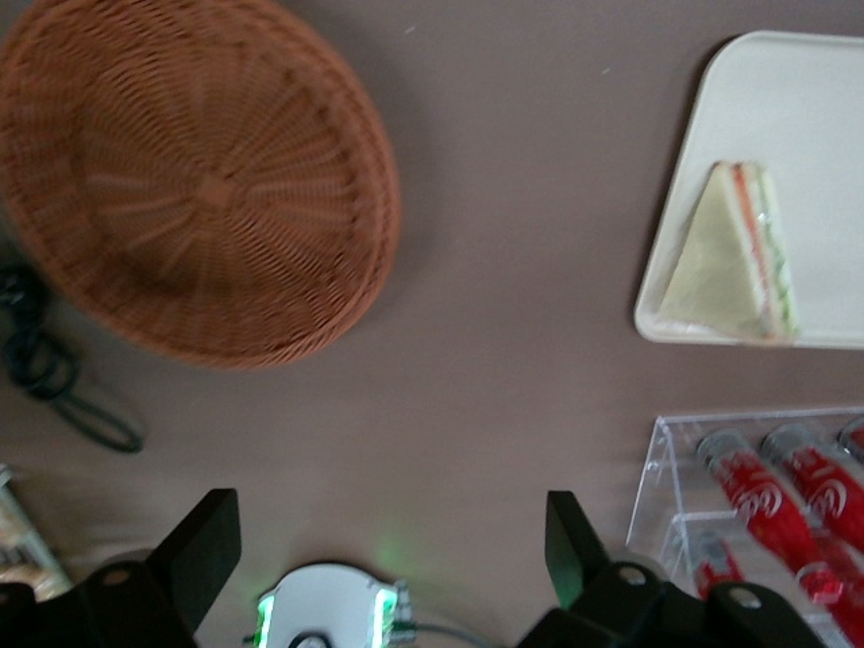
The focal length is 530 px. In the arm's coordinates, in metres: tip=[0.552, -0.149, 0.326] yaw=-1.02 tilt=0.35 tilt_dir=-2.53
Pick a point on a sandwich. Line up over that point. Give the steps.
Sandwich: at (729, 258)
Going straight down, the gripper lands at: (410, 207)
Offset right in the image ≈ 0.254 m
Offset up in the image ≈ -0.028 m
Image right, in the arm's axes = (cos(yaw), sin(yaw)) = (cos(-1.02), sin(-1.02)) = (0.523, -0.852)
Image up, in the arm's axes = (-sin(yaw), cos(yaw)) = (0.852, 0.523)
Move = offset right × image right + offset up × image up = 0.254 × (0.523, -0.852) + (-0.028) × (0.852, 0.523) = (0.109, -0.231) m
Goal = tip + move = (0.552, -0.149) + (0.109, -0.231) = (0.661, -0.380) m
Length of the move = √(0.109² + (-0.231)²) = 0.255 m
Already lined up (within 0.02 m)? 0.255 ≥ 0.02, so no
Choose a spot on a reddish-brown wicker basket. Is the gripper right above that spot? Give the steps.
Reddish-brown wicker basket: at (191, 177)
Going straight down, the gripper lands at: (410, 207)
Offset right in the image ≈ -0.173 m
Offset up in the image ≈ 0.031 m
Image right, in the arm's axes = (cos(yaw), sin(yaw)) = (cos(-1.02), sin(-1.02)) = (0.523, -0.852)
Image up, in the arm's axes = (-sin(yaw), cos(yaw)) = (0.852, 0.523)
Move = offset right × image right + offset up × image up = -0.173 × (0.523, -0.852) + 0.031 × (0.852, 0.523) = (-0.064, 0.164) m
Goal = tip + move = (0.552, -0.149) + (-0.064, 0.164) = (0.488, 0.015) m
Length of the move = √((-0.064)² + 0.164²) = 0.176 m
Lined up (within 0.02 m)? 0.176 ≥ 0.02, so no
